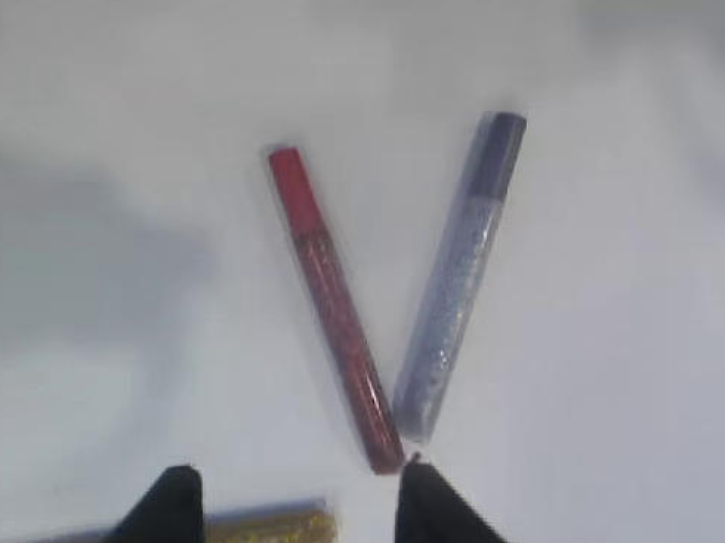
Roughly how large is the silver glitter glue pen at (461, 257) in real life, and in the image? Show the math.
True size ~ 12.6 cm
Endpoints: (406, 437), (506, 113)
Size in pixels = sqrt((506 - 406)**2 + (437 - 113)**2) = 339 px
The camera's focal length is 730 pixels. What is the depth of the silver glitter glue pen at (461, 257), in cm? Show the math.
Distance = focal length * true size / size in pixels = 730 * 12.6 / 339 = 27.1 cm
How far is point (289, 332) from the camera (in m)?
0.274
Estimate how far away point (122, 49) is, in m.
0.265
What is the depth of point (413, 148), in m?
0.276
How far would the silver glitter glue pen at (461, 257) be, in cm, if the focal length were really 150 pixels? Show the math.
Distance = focal length * true size / size in pixels = 150 * 12.6 / 339 = 5.6 cm
